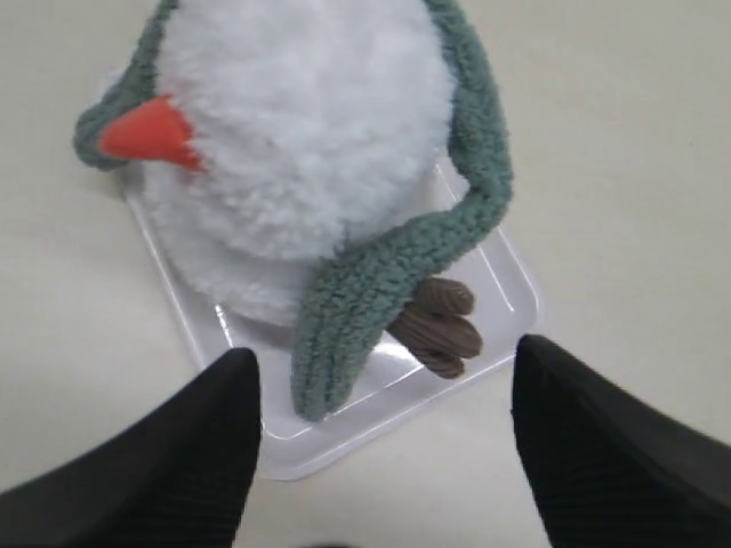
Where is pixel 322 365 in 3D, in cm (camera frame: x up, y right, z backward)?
(-4.8, -1.8, -23.6)

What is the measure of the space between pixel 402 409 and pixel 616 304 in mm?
151

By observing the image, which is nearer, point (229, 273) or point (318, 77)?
point (318, 77)

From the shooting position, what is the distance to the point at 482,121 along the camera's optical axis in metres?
0.19

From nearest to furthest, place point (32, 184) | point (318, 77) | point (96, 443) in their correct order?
point (318, 77) < point (96, 443) < point (32, 184)

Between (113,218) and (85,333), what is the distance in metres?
0.07

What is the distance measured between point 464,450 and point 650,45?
32.1 cm

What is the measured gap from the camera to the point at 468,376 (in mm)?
329

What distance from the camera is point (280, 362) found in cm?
31.7

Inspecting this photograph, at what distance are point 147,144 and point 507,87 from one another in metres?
0.28

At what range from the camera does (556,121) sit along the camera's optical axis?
38.7 centimetres

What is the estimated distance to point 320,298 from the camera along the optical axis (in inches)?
8.45

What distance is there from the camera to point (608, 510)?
0.254 feet

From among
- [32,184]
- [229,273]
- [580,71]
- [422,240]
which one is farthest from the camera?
[580,71]

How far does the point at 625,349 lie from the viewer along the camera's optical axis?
34.6 centimetres

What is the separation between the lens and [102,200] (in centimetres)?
33.0

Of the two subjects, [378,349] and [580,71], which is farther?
[580,71]

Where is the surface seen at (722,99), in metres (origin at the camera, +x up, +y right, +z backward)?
(0.110, 0.259, -0.412)

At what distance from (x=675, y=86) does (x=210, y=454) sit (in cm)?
43.2

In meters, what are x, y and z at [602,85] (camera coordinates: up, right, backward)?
(0.118, 0.168, -0.401)

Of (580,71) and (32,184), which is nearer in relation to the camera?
(32,184)

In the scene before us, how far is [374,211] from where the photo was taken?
167 mm

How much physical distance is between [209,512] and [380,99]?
0.11 metres
